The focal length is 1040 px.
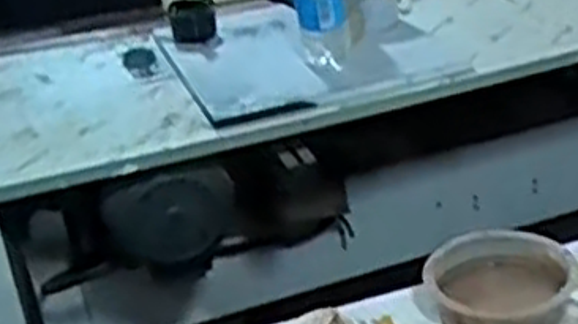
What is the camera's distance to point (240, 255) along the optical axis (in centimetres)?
169.9

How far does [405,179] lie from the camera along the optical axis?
5.644 ft

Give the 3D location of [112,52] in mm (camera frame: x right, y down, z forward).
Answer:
(-235, -146, 1421)

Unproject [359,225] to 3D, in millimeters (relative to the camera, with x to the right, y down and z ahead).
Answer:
(114, 102, 1684)

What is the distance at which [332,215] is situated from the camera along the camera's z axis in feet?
5.527

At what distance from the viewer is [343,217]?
1684mm

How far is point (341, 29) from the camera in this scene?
1312mm

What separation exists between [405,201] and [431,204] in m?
0.055

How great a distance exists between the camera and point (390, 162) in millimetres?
1685

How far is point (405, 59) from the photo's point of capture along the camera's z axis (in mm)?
1301

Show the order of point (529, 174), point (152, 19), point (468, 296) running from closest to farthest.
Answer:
point (468, 296) < point (152, 19) < point (529, 174)

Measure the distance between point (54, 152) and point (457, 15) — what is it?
1.978 feet

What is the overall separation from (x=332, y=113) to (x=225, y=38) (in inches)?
9.19

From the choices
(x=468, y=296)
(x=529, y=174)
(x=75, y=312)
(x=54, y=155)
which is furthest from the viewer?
(x=529, y=174)

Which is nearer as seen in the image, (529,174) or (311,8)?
(311,8)

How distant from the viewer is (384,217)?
1701 millimetres

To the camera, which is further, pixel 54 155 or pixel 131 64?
pixel 131 64

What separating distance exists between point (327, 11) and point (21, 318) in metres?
0.499

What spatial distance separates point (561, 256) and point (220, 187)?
539 mm

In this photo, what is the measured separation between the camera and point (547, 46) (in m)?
1.335

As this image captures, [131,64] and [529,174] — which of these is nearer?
[131,64]

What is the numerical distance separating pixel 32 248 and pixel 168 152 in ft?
1.143

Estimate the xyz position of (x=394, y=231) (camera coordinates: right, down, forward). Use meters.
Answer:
(0.173, 0.115, 1.713)
